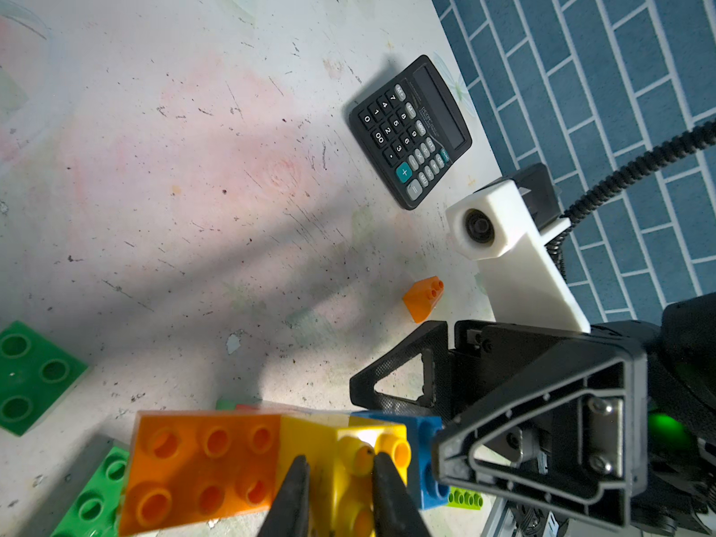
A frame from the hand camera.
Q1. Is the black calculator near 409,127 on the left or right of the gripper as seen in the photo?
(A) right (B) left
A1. A

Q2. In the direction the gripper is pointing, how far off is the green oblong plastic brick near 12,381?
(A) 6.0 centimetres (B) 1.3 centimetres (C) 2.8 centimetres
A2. C

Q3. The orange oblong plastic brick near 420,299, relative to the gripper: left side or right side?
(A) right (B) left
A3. A

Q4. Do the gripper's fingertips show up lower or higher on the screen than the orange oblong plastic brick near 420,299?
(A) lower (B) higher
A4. A

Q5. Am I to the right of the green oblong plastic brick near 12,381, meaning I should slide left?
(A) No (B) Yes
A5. B

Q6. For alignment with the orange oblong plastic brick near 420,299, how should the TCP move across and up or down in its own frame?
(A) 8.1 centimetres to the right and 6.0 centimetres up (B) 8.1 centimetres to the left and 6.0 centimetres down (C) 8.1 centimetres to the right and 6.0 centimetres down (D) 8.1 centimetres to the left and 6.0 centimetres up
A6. C

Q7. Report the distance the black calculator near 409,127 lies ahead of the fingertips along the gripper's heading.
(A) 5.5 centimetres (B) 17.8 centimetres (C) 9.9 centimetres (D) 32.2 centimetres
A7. D

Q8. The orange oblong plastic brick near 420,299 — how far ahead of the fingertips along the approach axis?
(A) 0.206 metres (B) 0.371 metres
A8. A

